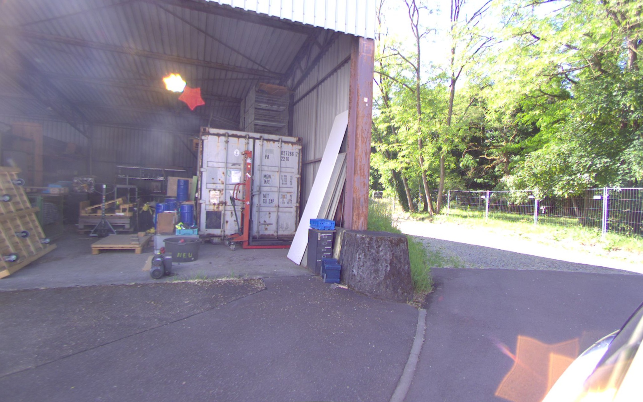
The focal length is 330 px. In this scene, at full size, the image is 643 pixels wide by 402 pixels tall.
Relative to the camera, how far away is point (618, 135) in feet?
38.4

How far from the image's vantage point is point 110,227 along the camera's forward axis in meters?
7.95

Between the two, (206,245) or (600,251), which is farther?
(600,251)

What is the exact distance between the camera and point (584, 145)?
12998 millimetres

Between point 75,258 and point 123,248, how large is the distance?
2.50 ft

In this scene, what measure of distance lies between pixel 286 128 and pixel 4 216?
619 cm

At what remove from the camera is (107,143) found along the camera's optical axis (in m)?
16.7

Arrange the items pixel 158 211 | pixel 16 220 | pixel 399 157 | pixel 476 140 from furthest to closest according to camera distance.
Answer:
1. pixel 476 140
2. pixel 399 157
3. pixel 158 211
4. pixel 16 220

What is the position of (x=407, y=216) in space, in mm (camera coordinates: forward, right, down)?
(25142, 6789, 1438)

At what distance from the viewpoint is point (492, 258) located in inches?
322

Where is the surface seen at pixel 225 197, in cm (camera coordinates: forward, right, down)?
(776, -214, 1)

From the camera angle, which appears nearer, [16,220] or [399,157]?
[16,220]

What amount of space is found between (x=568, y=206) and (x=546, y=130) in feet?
67.5

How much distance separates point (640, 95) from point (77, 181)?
17492mm

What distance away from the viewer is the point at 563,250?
10.2m

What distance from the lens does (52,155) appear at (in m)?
11.4

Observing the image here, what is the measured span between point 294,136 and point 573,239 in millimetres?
11010

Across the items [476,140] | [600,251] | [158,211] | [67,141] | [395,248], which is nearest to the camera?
[158,211]

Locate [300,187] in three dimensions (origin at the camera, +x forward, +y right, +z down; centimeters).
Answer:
(929, -47, -26)

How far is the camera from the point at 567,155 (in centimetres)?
1311

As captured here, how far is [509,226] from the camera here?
15910mm

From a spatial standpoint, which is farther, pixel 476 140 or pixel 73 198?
pixel 476 140

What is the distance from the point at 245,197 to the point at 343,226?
255 centimetres
